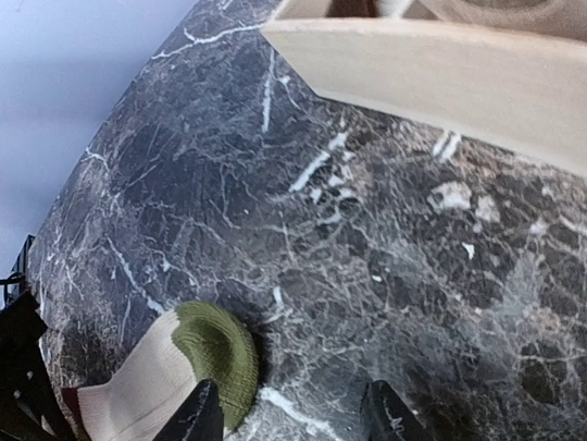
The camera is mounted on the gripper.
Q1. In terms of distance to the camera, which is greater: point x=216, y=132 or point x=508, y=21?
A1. Point x=216, y=132

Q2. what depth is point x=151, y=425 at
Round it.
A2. 16cm

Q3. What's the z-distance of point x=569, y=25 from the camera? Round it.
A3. 6cm

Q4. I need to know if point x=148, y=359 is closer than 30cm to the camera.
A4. Yes

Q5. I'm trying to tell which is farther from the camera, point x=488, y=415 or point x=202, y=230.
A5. Point x=202, y=230

